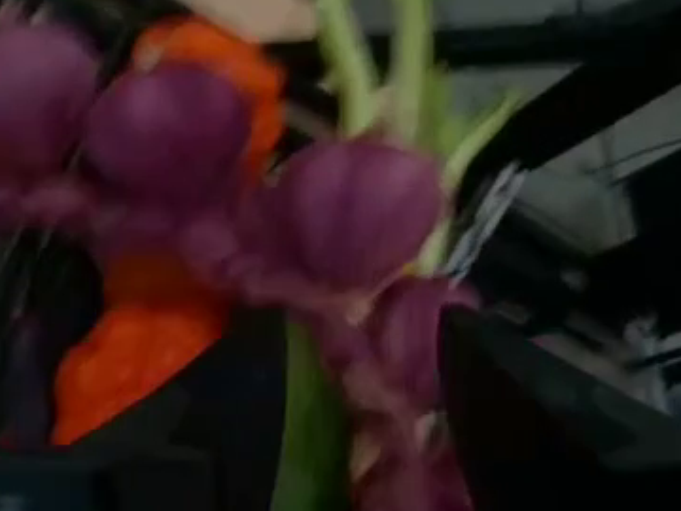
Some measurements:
> Where along the depth axis is the point at 347,317, counting from the camera? Give it in cm.
18.5
> Where along the depth axis is the point at 104,108, counting from the camera? Give it in cm.
18.2
> Where along the depth axis is the point at 485,118, counting from the camera? Give it in cm.
36.2
> Where along the depth axis is the point at 239,498, counting from the camera? Give it in cm.
6.7
> Where along the depth axis is the point at 87,165, counting from the camera? Give it in cm.
19.1
> Where along the depth axis is the point at 180,475, counting from the camera? Give it in cm.
5.3
> how far is it the point at 180,475 to the point at 456,405
Give it in cm.
5.7
